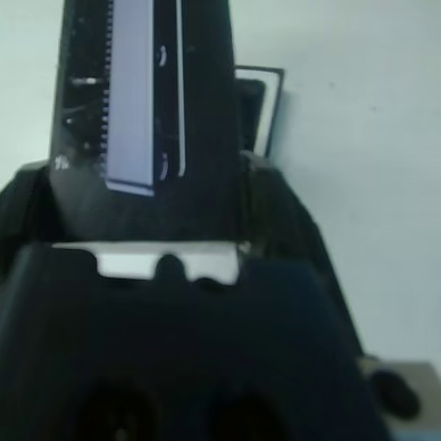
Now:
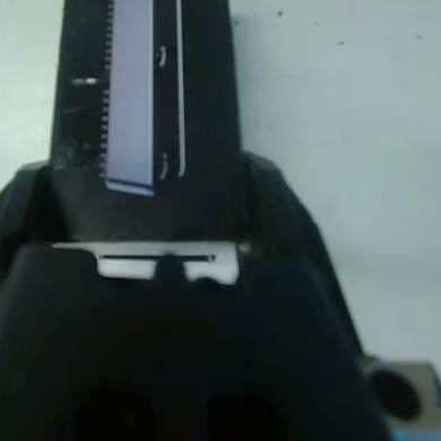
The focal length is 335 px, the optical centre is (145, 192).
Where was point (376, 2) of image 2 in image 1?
[408, 86]
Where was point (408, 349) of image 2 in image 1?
[408, 346]
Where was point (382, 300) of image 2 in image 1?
[389, 300]
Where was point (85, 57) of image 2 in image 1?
moved
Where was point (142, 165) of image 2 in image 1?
moved
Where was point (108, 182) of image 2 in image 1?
moved
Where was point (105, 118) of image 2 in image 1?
moved
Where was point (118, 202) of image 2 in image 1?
moved
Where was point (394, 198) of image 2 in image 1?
[408, 222]
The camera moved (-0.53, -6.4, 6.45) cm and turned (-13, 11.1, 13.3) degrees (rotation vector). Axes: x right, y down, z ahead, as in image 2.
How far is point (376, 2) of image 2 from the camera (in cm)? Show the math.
Match in image 1: (408, 86)
Lens distortion: small
With the camera's turn undone = (408, 86) rotated by (13, -11.1, -13.3) degrees = (301, -39)
Disparity in x = 301 - 376 = -75 px
Pixels from centre = 301 - 145 = 156 px
Depth = (focal length · move right - pixels from centre · move ahead) / disparity = (335 · (-0.53) - 156 · 6.45) / (-75) = (-177.55 - 1006.2) / (-75) = -1183.75 / (-75) = 15.8 cm
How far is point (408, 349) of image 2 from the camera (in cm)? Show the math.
Match in image 1: (408, 346)
Lens distortion: small
With the camera's turn undone = (408, 346) rotated by (13, -11.1, -13.3) degrees = (321, 204)
Disparity in y = 204 - 349 = -145 px
Pixels from centre = 204 - 192 = 12 px
Depth = (focal length · move down - pixels from centre · move ahead) / disparity = (335 · (-6.4) - 12 · 6.45) / (-145) = (-2144 - 77.4) / (-145) = -2221.4 / (-145) = 15.3 cm
